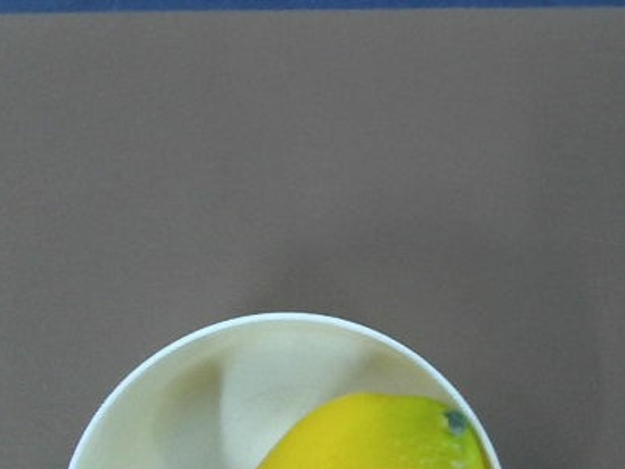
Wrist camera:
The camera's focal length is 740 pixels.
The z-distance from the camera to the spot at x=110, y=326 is 24.4 cm.
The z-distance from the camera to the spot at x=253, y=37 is 23.6 cm.
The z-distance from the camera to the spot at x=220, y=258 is 24.0 cm.
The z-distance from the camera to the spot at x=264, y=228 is 23.9 cm.
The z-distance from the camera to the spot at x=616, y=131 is 22.8 cm.
